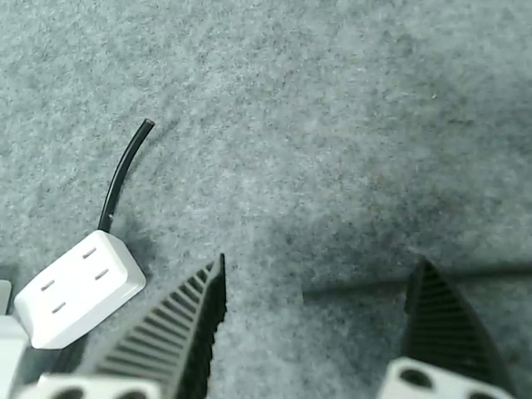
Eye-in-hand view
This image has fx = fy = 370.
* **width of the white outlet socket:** 3.0 cm
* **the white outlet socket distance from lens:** 14.2 cm
